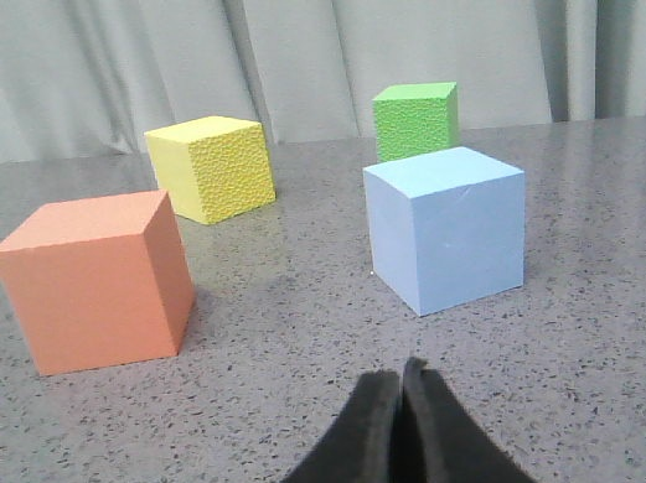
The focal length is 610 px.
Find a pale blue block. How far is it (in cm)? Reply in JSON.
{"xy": [444, 209], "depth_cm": 27.6}
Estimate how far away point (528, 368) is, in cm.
24.8
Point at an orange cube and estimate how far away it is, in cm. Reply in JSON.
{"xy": [94, 275], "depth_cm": 25.8}
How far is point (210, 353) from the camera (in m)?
0.280
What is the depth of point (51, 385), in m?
0.268
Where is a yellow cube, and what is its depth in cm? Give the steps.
Pixel: (211, 161)
Endpoints: (159, 182), (267, 155)
Apparent size = sqrt((267 - 159)^2 + (182 - 155)^2) = 111 px
True size: about 8.2 cm
Depth = focal length * true size / apparent size = 610 * 8.2 / 111 = 45.1 cm
